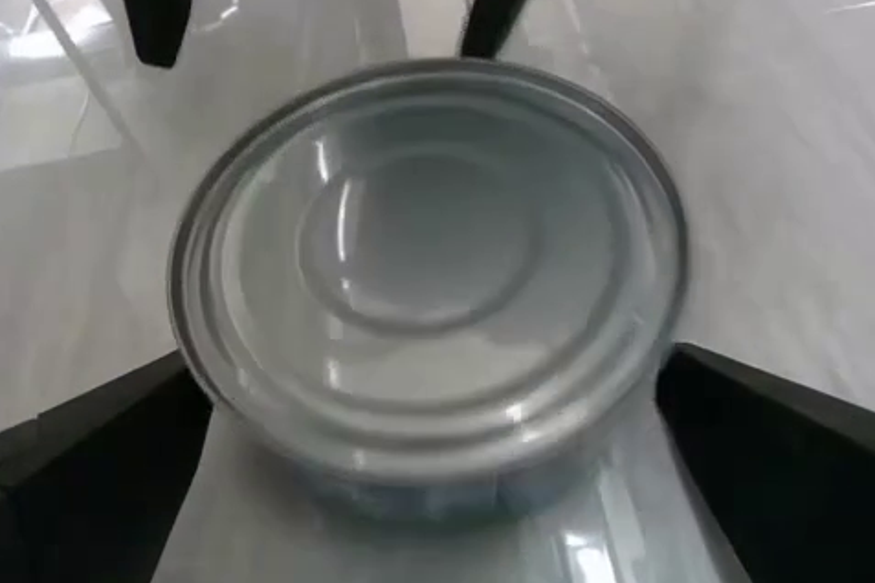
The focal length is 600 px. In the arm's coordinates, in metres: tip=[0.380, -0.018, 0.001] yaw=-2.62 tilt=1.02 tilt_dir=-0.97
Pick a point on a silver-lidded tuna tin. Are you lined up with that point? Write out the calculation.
Silver-lidded tuna tin: at (408, 325)
Spot straight below the gripper: (441, 368)
Offset right in the picture ≈ -0.003 m
Offset up in the picture ≈ -0.006 m (measured parallel to the ground, though from here the point appears above the landing spot)
Picture right, in the arm's axes = (cos(yaw), sin(yaw)) = (cos(-2.62), sin(-2.62)) = (-0.867, -0.498)
Picture up, in the arm's axes = (-sin(yaw), cos(yaw)) = (0.498, -0.867)
Move = offset right * picture right + offset up * picture up = -0.003 * (-0.867, -0.498) + (-0.006) * (0.498, -0.867) = (0.000, 0.007) m
Goal = tip + move = (0.380, -0.018) + (0.000, 0.007) = (0.380, -0.011) m
Distance to move = sqrt(0.000^2 + 0.007^2) = 0.007 m
Lined up (within 0.02 m)? 0.007 < 0.02, so yes
